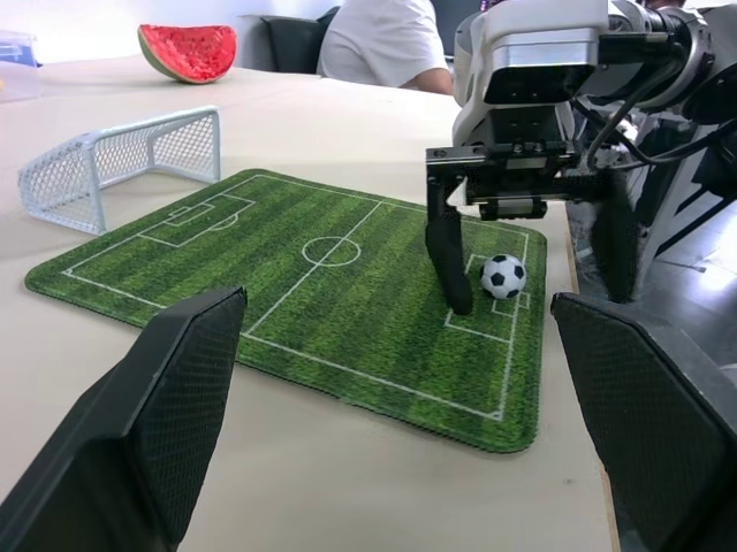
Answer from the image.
Prompt: please estimate depth for the point at (479, 46)
Answer in millimetres. Roughly is fine.
Response: 203

Prompt: I'd like to know which is nearer the camera: the ball at (503, 276) or the netted goal at (124, 160).
Response: ball

Prompt: Using depth, how far is the point at (17, 61) from the netted goal at (124, 160) (millimetres)? Roughly is fine.
Response: 473

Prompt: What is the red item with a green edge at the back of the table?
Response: It appears to be a slice of watermelon.

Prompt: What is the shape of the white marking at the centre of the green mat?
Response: A circle crossed by a line.

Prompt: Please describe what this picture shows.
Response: A robotic gripper reaches toward a miniature football on a green mat marked as a football pitch, with a small goal and a watermelon slice also on the table.

Prompt: Tell me if the point at (17, 61) is nearer to the camera than 980 millimeters. Yes or no?
Response: yes

